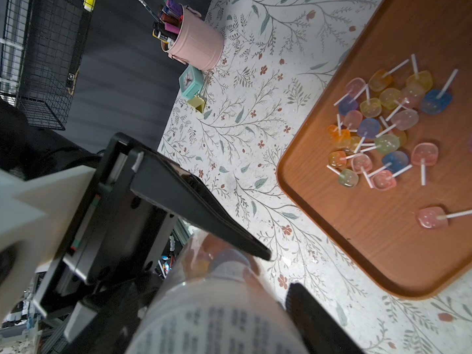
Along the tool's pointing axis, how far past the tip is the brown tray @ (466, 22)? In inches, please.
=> Roughly 7.8 inches ahead of the tips.
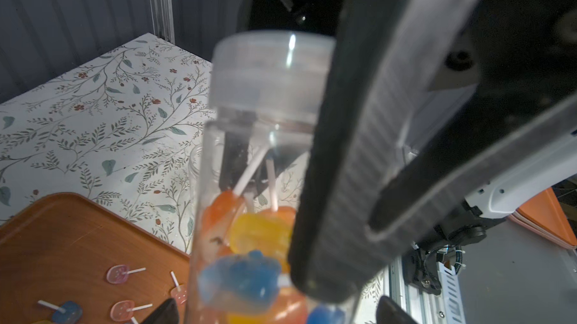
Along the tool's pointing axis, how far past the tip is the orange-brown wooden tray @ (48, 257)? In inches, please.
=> Roughly 5.2 inches ahead of the tips.
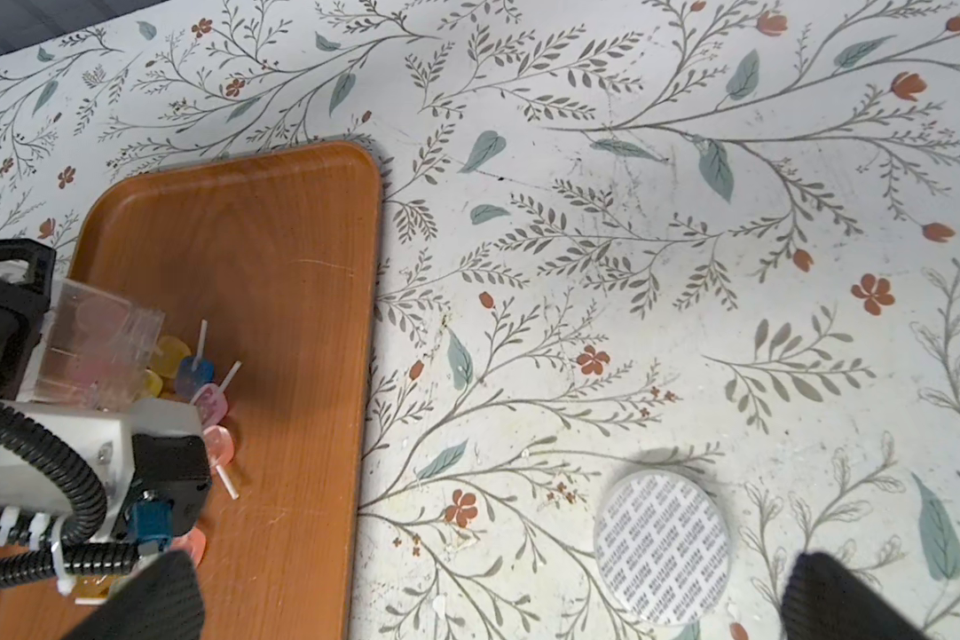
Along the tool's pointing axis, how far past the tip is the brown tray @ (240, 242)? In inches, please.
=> Roughly 10.5 inches ahead of the tips.
